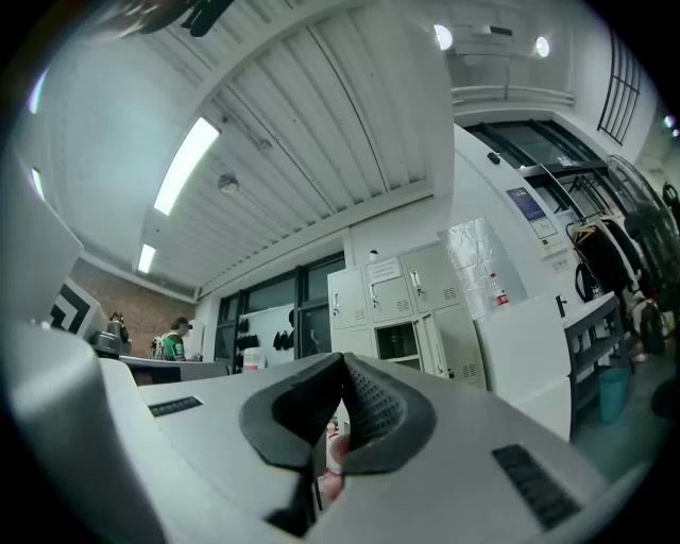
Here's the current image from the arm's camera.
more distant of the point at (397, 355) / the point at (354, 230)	the point at (354, 230)
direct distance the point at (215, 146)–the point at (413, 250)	214 centimetres
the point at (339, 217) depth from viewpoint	216 centimetres
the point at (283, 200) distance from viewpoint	190 centimetres
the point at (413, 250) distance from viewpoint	111 centimetres
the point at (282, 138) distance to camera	125 centimetres
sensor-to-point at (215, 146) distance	112 centimetres
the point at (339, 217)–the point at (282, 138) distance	119 centimetres
